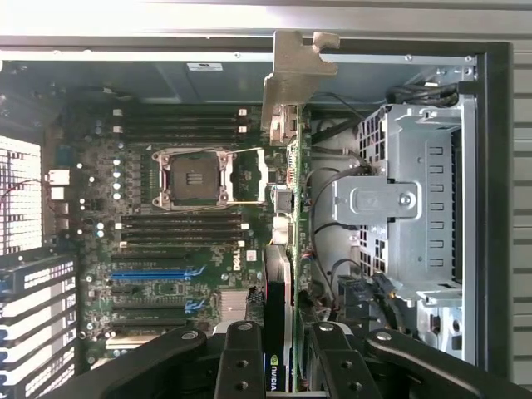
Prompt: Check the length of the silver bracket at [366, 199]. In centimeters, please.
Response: 8.5

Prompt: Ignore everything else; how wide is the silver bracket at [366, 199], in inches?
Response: 1.9

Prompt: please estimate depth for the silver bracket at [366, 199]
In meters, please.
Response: 0.328

